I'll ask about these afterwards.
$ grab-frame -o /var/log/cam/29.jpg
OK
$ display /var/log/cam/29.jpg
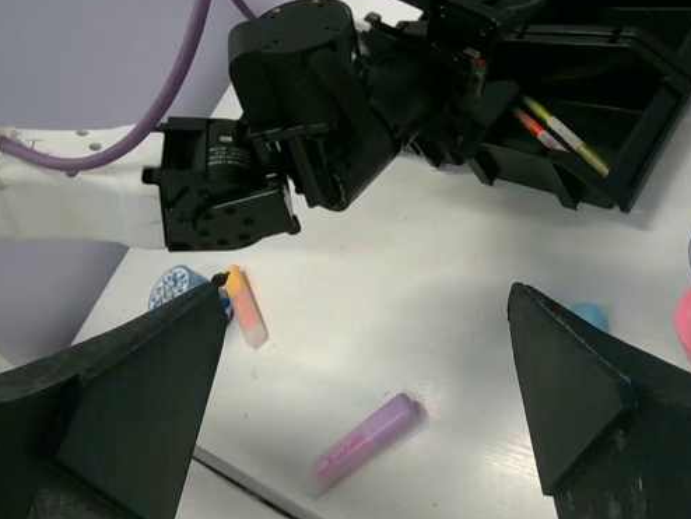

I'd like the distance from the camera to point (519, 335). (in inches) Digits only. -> 5
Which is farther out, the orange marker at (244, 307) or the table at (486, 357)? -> orange marker
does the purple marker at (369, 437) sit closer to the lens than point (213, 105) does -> yes
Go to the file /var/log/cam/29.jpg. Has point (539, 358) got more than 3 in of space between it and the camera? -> yes
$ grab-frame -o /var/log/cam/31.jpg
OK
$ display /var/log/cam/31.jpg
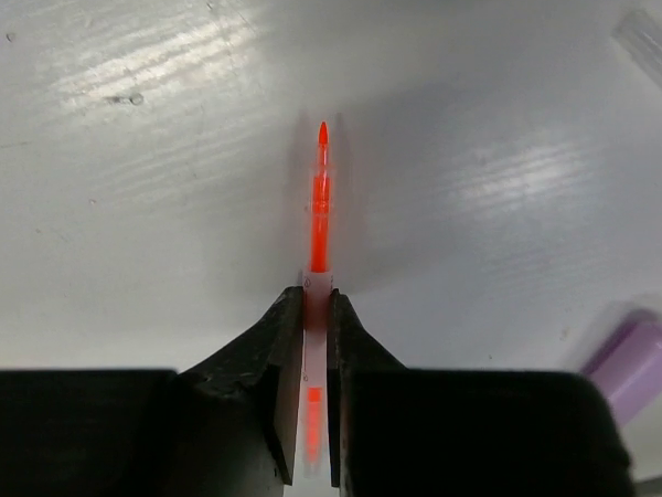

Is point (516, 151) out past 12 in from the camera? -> no
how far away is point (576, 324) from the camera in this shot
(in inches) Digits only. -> 7
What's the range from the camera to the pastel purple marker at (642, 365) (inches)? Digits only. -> 7
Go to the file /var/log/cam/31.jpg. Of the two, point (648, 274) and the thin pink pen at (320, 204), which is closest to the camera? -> thin pink pen at (320, 204)
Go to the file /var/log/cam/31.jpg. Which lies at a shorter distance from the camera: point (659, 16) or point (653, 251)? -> point (659, 16)
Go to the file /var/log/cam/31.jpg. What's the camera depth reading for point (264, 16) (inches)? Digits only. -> 5
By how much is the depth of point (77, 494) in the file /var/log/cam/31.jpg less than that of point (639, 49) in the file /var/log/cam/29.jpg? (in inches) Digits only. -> 14
